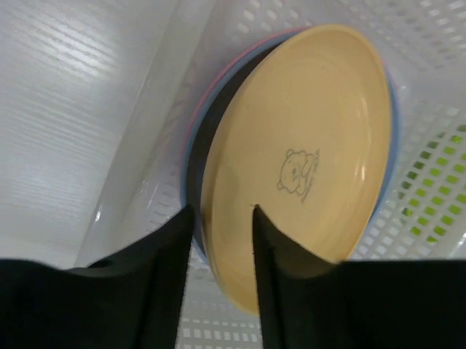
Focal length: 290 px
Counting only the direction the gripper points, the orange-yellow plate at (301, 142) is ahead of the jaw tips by 7 cm.
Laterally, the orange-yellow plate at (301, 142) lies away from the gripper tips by 6 cm to the right.
